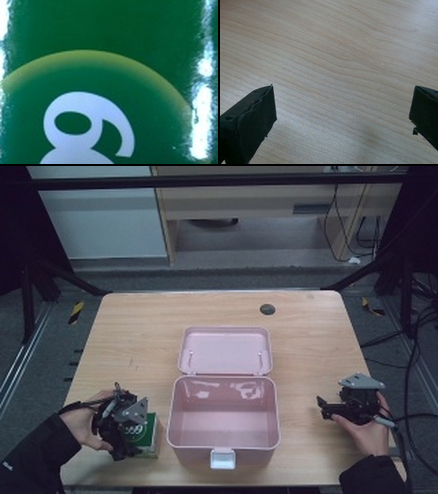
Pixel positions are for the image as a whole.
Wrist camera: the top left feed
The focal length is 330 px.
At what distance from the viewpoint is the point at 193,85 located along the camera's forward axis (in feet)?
0.24

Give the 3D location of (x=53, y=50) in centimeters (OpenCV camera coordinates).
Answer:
(-1.2, -0.7, 7.0)

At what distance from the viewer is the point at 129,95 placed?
72mm

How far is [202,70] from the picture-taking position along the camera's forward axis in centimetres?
7.2

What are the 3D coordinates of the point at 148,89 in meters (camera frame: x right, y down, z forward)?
(0.008, 0.002, 0.073)

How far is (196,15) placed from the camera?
0.07m

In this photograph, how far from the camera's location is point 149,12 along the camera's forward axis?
0.07 metres

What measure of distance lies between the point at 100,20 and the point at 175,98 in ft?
0.07

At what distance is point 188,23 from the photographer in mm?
73

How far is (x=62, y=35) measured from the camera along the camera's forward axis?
70 mm

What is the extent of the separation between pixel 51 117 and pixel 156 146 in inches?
0.88

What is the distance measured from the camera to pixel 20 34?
0.222ft

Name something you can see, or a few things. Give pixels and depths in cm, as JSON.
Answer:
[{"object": "green carton", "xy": [86, 74], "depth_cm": 7.1}]

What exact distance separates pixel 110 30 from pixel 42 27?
0.047ft
